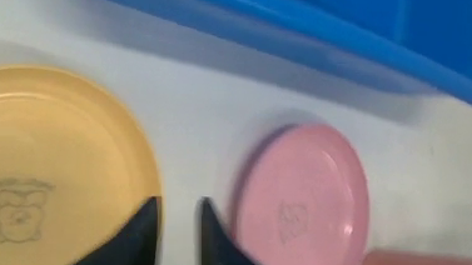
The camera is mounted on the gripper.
The horizontal offset in the image from the tool tip to the pink plate seen at (303, 196) is 11.6 cm to the right.
The horizontal offset in the image from the tool tip to the yellow plate seen at (11, 171) is 11.8 cm to the left.
In camera coordinates, the yellow plate seen at (11, 171) has a depth of 32.6 cm.
Counting only the direction the gripper points, the pink plate seen at (303, 196) is ahead of the jaw tips by 20.6 cm.
